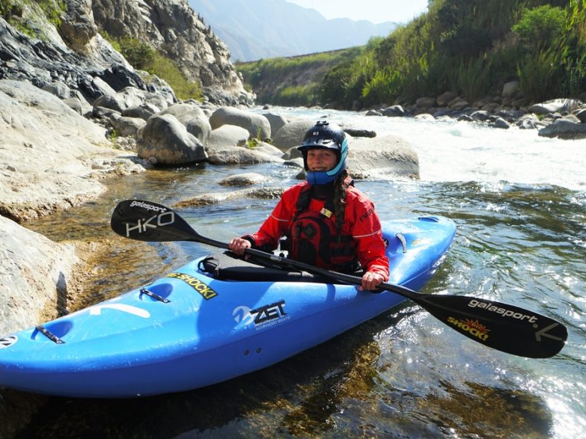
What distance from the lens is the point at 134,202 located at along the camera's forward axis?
3380 millimetres

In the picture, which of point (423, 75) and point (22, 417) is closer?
point (22, 417)

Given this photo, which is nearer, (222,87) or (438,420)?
(438,420)

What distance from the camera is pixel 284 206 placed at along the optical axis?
10.5ft

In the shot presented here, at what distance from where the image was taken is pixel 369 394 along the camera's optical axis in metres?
2.32

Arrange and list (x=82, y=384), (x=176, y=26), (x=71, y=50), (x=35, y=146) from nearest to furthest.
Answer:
(x=82, y=384) < (x=35, y=146) < (x=71, y=50) < (x=176, y=26)

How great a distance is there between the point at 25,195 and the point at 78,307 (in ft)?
8.47

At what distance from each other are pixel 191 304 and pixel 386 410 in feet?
3.68

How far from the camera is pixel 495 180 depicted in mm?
7405

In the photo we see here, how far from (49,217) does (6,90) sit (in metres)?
5.15

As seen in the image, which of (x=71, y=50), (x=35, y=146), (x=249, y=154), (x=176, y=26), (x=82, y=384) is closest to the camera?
(x=82, y=384)

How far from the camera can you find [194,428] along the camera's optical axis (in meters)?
2.02

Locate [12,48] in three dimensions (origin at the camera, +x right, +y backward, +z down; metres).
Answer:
(-7.93, -12.65, -4.82)

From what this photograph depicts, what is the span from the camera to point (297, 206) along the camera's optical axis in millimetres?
3026

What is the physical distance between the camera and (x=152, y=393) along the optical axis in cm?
207

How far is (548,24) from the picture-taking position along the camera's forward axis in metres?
16.2

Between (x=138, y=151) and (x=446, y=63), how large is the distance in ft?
54.3

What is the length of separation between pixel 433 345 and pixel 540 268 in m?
1.66

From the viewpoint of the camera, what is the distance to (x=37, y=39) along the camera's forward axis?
14.8 m

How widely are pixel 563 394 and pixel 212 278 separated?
199 centimetres

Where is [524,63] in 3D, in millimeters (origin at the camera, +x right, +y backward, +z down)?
(8567, -16661, -5767)

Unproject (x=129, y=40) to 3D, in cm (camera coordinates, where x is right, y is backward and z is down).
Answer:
(-951, -2613, -1047)

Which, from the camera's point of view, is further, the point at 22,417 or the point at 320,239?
the point at 320,239
